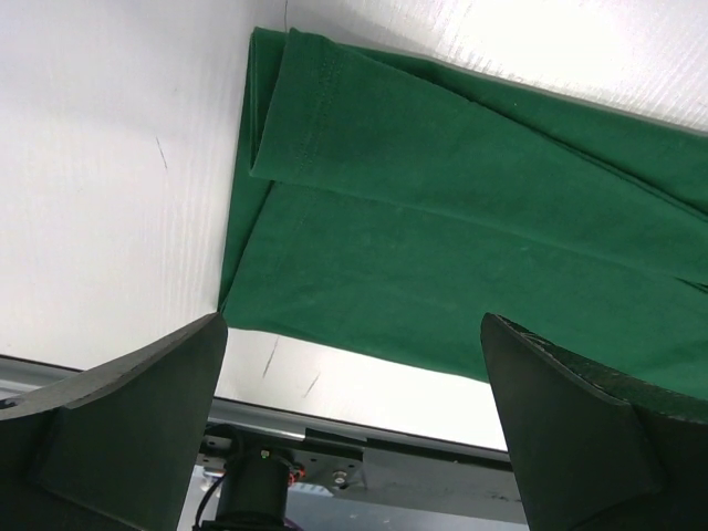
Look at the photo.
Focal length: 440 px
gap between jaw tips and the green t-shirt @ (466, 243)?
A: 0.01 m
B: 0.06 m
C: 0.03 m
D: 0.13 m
D
